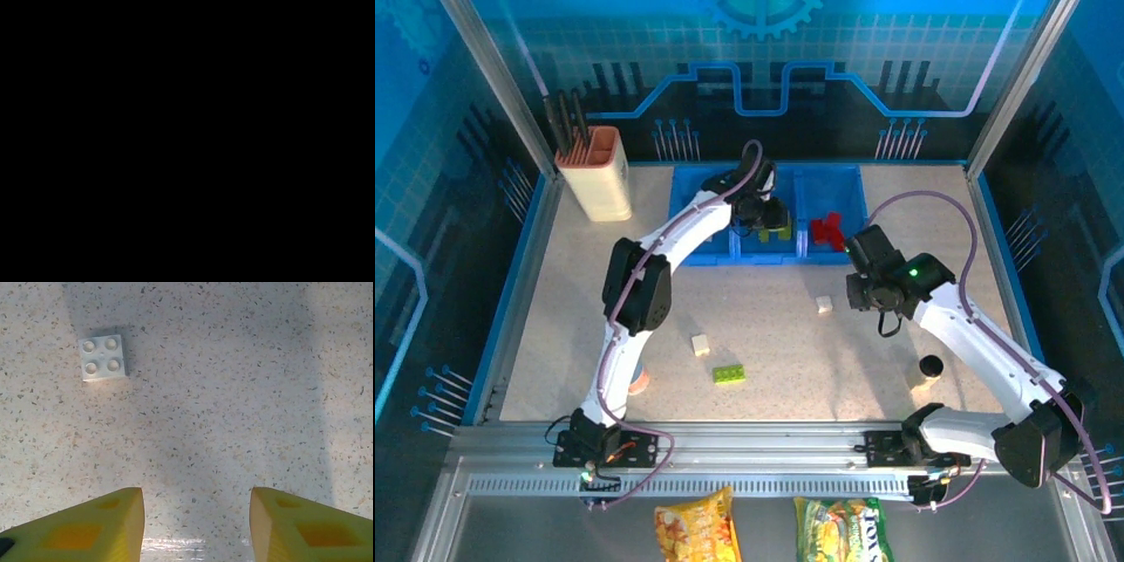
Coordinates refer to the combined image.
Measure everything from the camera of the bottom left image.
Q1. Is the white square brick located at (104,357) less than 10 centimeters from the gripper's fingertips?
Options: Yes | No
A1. No

